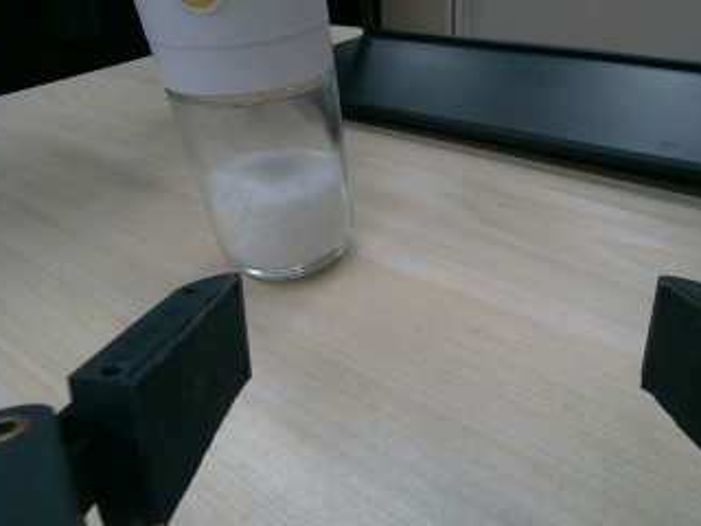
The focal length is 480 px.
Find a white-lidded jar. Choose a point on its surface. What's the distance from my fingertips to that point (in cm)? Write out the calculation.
Where the fingertips would meet: pixel (437, 300), depth ≈ 11.2 cm
White-lidded jar: pixel (242, 49), depth ≈ 13.9 cm
Ahead = object depth − fingertip depth = 13.9 − 11.2 = 2.7 cm
Right of the fingertips ≈ -5.5 cm
Down from the fingertips ≈ -7.2 cm
Straight-line distance = √(ahead² + right² + down²) = √(2.7² + (-5.5)² + (-7.2)²) = 9.5 cm
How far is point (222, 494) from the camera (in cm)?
13.2
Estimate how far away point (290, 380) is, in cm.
16.3
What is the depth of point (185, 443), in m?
0.073
